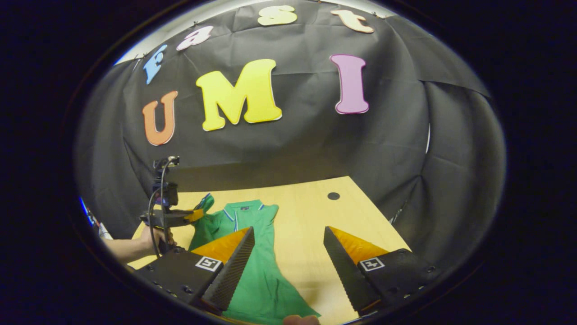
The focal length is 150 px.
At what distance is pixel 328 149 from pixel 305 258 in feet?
1.619

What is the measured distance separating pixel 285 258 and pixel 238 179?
46.3cm

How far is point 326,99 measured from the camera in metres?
0.495

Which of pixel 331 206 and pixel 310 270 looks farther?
pixel 331 206

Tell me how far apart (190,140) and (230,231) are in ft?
1.584

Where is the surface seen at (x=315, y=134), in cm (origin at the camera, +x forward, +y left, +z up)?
(56.8, -10.8, 15.0)

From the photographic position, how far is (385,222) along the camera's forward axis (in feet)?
1.291

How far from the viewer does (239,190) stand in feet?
2.275

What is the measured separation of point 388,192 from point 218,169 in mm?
886

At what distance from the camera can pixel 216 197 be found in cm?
63.4

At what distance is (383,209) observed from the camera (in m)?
0.695

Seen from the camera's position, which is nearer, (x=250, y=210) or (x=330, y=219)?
(x=330, y=219)

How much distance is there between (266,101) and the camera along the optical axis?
0.500 meters

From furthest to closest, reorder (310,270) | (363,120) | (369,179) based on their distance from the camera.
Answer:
(369,179)
(363,120)
(310,270)

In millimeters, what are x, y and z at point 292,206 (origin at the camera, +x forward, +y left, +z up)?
(559, -12, -179)

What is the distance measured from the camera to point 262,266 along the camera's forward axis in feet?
0.990

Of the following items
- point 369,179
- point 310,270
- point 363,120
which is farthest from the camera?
point 369,179

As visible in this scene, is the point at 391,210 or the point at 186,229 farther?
the point at 391,210

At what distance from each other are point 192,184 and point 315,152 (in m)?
0.668

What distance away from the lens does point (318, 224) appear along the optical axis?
17.74 inches

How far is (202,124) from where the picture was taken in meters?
0.524

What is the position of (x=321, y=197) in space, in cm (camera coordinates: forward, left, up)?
(59.2, -13.8, -14.9)

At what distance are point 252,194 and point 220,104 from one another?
48.2cm
